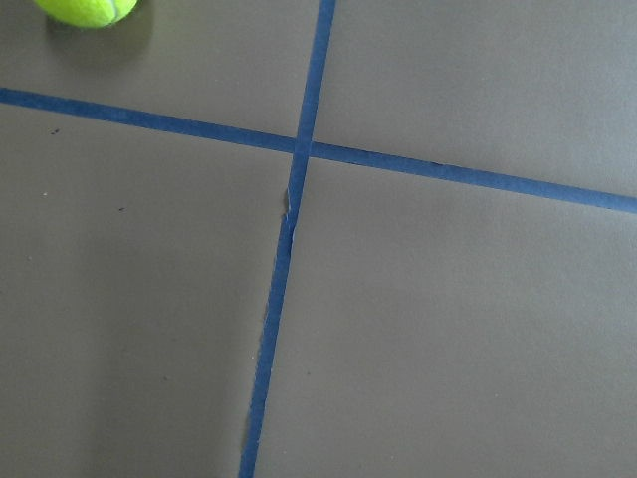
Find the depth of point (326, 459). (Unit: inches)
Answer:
12.2 inches
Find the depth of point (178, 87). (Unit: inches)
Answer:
11.7 inches
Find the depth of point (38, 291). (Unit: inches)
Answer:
11.9 inches
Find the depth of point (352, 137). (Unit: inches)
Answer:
11.9 inches
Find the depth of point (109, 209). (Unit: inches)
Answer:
11.8 inches
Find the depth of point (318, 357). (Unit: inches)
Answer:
12.1 inches
